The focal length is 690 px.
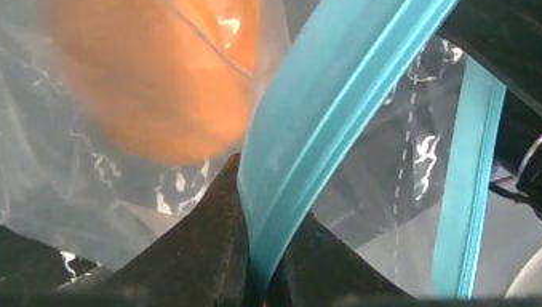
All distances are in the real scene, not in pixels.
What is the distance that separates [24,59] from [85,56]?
0.099 ft

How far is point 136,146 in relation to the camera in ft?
1.283

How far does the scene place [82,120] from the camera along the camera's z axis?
0.364 metres

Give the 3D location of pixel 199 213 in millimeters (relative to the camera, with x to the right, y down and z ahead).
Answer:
(-11, 9, 109)

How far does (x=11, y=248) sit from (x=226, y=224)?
32.4cm

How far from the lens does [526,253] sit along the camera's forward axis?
82.8cm

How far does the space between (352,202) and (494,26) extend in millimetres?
397

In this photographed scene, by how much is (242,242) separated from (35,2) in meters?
0.251

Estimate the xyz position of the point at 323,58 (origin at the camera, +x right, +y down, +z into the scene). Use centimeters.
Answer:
(0.8, -1.4, 9.9)

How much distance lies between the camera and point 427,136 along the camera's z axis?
56.1 centimetres

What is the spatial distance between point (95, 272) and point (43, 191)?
8.5 centimetres

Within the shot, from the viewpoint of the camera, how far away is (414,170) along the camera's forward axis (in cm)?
57.7

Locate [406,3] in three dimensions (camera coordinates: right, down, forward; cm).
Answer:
(1.8, -2.0, 9.1)

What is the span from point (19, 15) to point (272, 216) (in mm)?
247

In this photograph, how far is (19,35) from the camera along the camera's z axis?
0.317 meters

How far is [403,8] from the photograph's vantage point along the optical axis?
0.299 feet

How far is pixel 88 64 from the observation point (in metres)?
0.346

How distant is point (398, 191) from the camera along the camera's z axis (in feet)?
1.911
